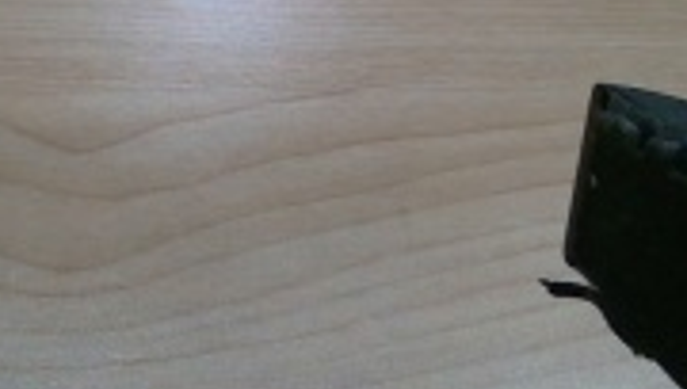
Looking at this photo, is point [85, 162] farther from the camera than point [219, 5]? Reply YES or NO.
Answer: NO
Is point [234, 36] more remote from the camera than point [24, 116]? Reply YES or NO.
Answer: YES
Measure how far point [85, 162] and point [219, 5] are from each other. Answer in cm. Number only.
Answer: 5.4
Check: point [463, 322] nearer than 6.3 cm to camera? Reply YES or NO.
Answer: NO
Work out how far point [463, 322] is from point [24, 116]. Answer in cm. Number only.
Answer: 8.4
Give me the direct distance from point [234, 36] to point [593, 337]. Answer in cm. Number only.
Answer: 8.7
